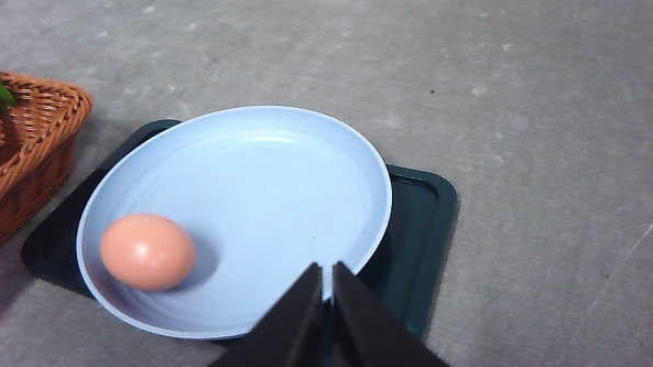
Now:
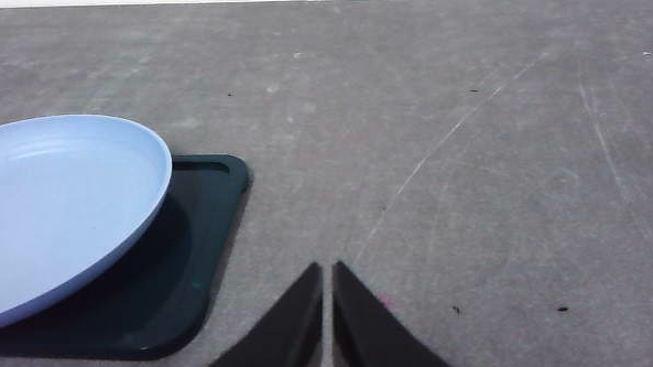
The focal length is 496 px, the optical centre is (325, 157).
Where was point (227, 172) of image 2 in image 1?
[435, 196]
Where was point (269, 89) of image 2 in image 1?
[475, 91]
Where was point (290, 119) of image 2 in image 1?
[498, 135]
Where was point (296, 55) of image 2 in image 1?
[506, 48]
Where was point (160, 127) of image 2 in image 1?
[363, 122]
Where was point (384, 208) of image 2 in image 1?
[608, 277]
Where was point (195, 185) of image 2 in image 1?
[401, 204]
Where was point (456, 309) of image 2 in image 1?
out of view
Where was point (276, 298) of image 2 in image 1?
[487, 359]
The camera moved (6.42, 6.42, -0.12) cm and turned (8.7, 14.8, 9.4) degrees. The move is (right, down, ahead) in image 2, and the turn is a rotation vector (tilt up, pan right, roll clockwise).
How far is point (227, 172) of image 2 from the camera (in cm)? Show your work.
Same point in image 1: (435, 196)
Lens distortion: small
With the camera's turn undone = (435, 196) rotated by (-8.7, -14.8, -9.4) degrees = (317, 263)
Parallax in y = 263 - 172 = 91 px
Pixels from centre = 263 - 157 = 106 px
Depth = (focal length · move down - pixels from centre · move ahead) / parallax = (496 · 6.42 - 106 · (-0.12)) / 91 = (3184.32 - (-12.72)) / 91 = 3197.04 / 91 = 35.1 cm
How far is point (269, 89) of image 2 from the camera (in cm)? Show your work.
Same point in image 1: (475, 91)
Lens distortion: small
With the camera's turn undone = (475, 91) rotated by (-8.7, -14.8, -9.4) degrees = (336, 156)
Parallax in x = 336 - 269 = 67 px
Pixels from centre = 336 - 325 = 11 px
Depth = (focal length · move right - pixels from centre · move ahead) / parallax = (496 · 6.42 - 11 · (-0.12)) / 67 = (3184.32 - (-1.32)) / 67 = 3185.64 / 67 = 47.5 cm
